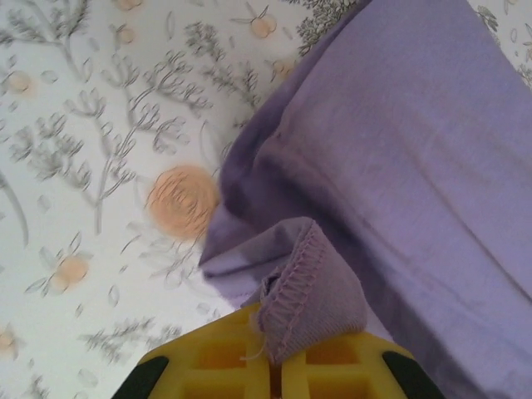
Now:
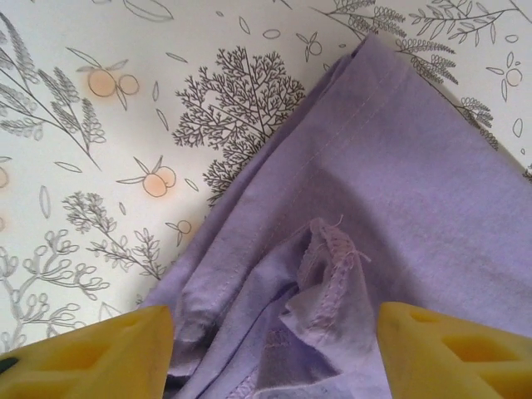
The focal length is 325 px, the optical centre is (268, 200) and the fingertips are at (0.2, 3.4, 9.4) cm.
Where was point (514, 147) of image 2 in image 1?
[511, 49]
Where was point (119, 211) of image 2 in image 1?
[229, 44]
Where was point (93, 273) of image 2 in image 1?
[201, 92]
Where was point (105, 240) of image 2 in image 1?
[214, 66]
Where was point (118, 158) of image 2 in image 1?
[234, 1]
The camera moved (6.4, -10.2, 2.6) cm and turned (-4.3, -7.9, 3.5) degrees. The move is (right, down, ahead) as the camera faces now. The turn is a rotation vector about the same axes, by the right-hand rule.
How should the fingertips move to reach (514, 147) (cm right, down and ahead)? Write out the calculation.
In image 1: (511, 49)
Lens distortion: small
Corrected for the turn = (511, 49) rotated by (4.3, 7.9, -3.5) degrees = (590, -23)
Shift in y = -23 - 147 = -170 px
Pixels from centre = -23 - 200 = -223 px
Depth = (focal length · move down - pixels from centre · move ahead) / shift = (325 · (-10.2) - (-223) · 2.6) / (-170) = (-3315 - (-579.8)) / (-170) = -2735.2 / (-170) = 16.1 cm
Right of the camera ≈ 12.4 cm
Down from the camera ≈ -2.6 cm
Offset = (right, down, depth) - fingertips = (12.4, -2.6, 16.1) - (0.2, 3.4, 9.4) = (12.2, -6.0, 6.7) cm
Between the fingers? no
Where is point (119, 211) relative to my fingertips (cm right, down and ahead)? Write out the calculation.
In image 1: (229, 44)
Lens distortion: small
Corrected for the turn = (229, 44) rotated by (4.3, 7.9, -3.5) degrees = (263, 16)
Shift in y = 16 - 211 = -195 px
Pixels from centre = 16 - 200 = -184 px
Depth = (focal length · move down - pixels from centre · move ahead) / shift = (325 · (-10.2) - (-184) · 2.6) / (-195) = (-3315 - (-478.4)) / (-195) = -2836.6 / (-195) = 14.5 cm
Right of the camera = (x - centre x) · depth / focal length = (119 - 268) · 14.5 / 325 = -6.6 cm
Down from the camera = (y - centre y) · depth / focal length = (211 - 200) · 14.5 / 325 = 0.5 cm
Offset = (right, down, depth) - fingertips = (-6.6, 0.5, 14.5) - (0.2, 3.4, 9.4) = (-6.8, -2.9, 5.1) cm
Between the fingers? no
